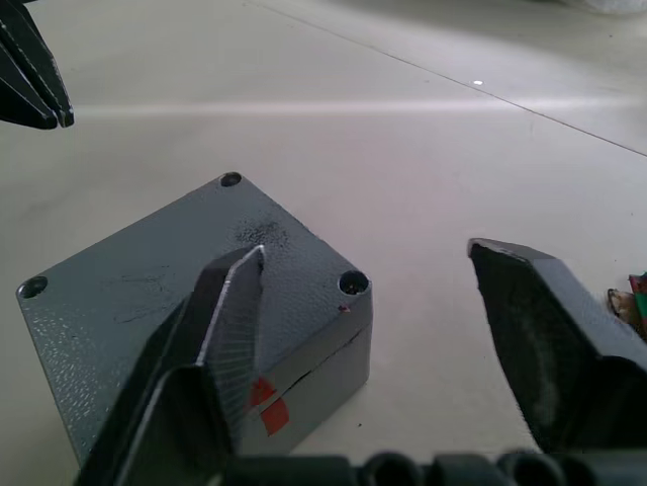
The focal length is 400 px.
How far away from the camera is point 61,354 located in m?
0.098

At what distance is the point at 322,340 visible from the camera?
0.321 ft

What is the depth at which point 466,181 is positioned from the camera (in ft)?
0.656

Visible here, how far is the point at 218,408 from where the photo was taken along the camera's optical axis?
65mm

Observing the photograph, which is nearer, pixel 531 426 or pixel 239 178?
pixel 531 426

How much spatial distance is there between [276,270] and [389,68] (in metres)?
0.234

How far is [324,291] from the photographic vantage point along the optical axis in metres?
0.101

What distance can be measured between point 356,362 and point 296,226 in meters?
0.046

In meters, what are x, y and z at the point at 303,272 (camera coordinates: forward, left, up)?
(0.106, 0.005, -0.009)

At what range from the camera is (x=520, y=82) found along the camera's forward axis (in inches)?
10.39

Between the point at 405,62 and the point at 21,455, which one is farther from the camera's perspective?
the point at 405,62

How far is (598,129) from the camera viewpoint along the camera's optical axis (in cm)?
22.2

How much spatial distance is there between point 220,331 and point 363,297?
4.2 cm

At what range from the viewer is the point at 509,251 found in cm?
8.3

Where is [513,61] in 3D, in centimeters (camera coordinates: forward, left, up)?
(28.4, -13.7, 12.9)

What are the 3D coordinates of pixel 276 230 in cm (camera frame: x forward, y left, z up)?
(11.9, 1.4, 0.3)

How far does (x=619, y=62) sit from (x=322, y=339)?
1.011ft

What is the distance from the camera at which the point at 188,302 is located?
80 millimetres

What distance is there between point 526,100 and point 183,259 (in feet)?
0.774

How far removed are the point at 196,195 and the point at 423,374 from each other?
0.097 meters

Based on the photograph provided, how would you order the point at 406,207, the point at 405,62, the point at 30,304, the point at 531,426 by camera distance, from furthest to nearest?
the point at 405,62
the point at 406,207
the point at 30,304
the point at 531,426

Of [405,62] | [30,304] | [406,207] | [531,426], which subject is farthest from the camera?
[405,62]

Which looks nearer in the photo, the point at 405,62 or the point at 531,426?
the point at 531,426
